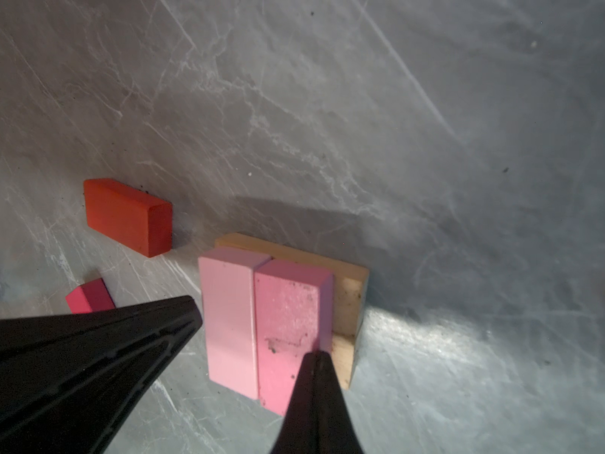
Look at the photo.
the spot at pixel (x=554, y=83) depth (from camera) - 72 mm
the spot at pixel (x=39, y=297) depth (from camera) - 274 mm
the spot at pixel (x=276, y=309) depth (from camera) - 101 mm
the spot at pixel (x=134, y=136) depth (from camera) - 160 mm
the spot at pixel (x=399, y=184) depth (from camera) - 98 mm
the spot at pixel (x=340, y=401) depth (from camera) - 71 mm
